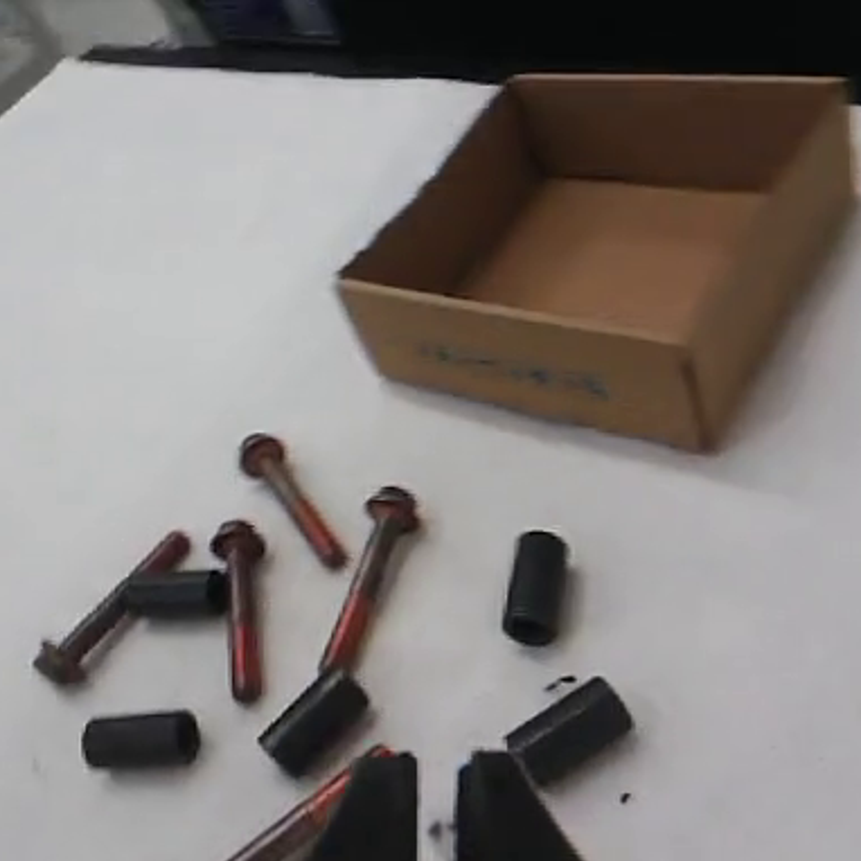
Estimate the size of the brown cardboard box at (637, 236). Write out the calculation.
Actual span: about 16.7 cm
Edges: (424, 189), (812, 275)
Span in the image = sqrt((812 - 424)^2 + (275 - 189)^2) = 397 px
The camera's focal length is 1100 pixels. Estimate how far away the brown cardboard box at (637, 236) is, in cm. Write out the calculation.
Distance from the camera = focal length * actual span / span in the image = 1100 * 16.7 / 397 = 46.3 cm
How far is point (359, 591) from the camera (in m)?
0.370
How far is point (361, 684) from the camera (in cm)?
35.4
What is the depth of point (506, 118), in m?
0.504
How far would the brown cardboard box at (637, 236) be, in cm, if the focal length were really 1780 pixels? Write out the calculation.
Distance from the camera = focal length * actual span / span in the image = 1780 * 16.7 / 397 = 74.9 cm
